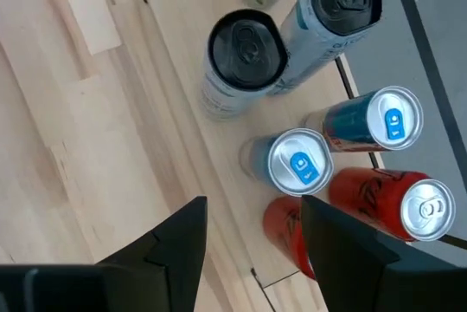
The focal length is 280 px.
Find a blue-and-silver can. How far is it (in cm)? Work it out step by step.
Location: (372, 124)
Edge pixels: (356, 98), (373, 150)
Size in pixels = sqrt((373 - 356)^2 + (150 - 98)^2) = 55 px
Physical size ≈ 4.8 cm
Depth = focal length * physical size / size in pixels = 280 * 4.8 / 55 = 24.4 cm
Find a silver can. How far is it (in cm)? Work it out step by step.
Location: (246, 57)
Edge pixels: (204, 61), (285, 68)
Size in pixels = sqrt((285 - 204)^2 + (68 - 61)^2) = 81 px
Physical size ≈ 5.5 cm
Depth = focal length * physical size / size in pixels = 280 * 5.5 / 81 = 19.0 cm
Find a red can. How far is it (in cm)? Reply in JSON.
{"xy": [281, 217], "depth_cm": 29.1}
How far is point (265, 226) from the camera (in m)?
0.334
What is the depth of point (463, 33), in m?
1.403
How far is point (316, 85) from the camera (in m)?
0.359
